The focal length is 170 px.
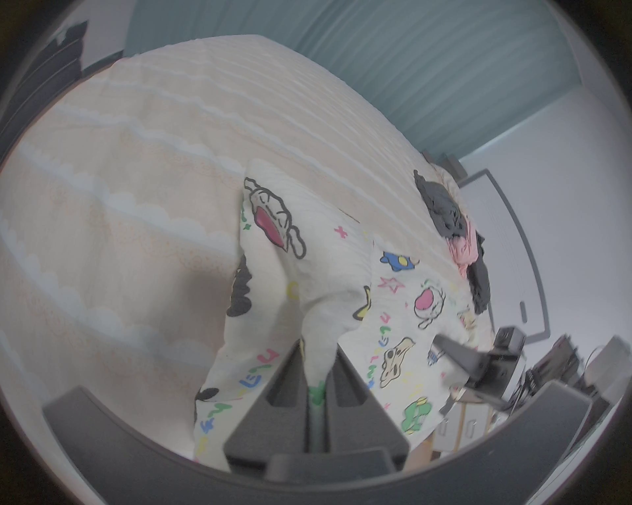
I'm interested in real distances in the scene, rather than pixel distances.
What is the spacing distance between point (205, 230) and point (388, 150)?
22.72 inches

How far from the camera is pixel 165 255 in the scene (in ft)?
0.289

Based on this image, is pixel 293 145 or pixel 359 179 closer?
pixel 293 145

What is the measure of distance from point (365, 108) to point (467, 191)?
1.345m

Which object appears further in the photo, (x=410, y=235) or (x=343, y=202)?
(x=410, y=235)

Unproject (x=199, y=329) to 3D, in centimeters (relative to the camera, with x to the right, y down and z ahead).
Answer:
(-6.8, 4.6, 8.4)

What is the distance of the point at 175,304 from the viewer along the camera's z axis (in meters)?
0.082

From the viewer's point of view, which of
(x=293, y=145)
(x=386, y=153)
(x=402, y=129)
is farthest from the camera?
(x=402, y=129)

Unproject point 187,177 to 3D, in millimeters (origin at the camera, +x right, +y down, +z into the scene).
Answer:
(-104, -62, 112)

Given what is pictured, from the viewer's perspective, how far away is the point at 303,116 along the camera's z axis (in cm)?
25.0

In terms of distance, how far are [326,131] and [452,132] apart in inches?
70.40

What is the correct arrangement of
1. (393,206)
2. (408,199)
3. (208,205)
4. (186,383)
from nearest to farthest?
(186,383) < (208,205) < (393,206) < (408,199)

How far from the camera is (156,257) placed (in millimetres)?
84

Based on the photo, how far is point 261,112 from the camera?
193 mm

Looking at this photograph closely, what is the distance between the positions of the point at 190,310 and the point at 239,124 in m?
0.203

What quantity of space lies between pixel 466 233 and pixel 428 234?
0.820ft

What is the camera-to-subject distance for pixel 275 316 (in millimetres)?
101

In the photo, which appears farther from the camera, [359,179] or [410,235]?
[410,235]

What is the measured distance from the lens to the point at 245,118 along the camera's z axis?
171 mm

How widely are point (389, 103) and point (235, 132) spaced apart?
1509 mm

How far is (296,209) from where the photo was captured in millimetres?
101

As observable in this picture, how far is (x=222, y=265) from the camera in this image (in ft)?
0.352

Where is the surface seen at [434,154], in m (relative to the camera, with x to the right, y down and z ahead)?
(1.261, -1.041, 1.413)
